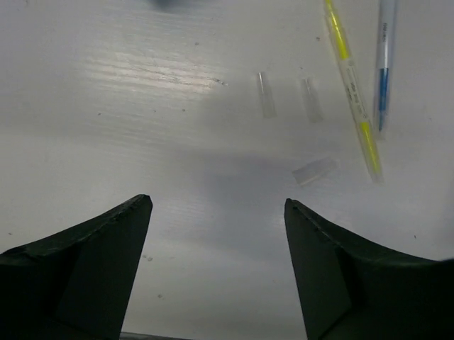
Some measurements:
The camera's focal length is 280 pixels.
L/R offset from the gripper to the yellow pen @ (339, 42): right 8.6 cm
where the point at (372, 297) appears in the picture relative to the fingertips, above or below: below
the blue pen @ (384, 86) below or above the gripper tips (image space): above
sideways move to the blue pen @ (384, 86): right 12.2 cm
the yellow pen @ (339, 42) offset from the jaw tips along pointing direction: 11.6 cm
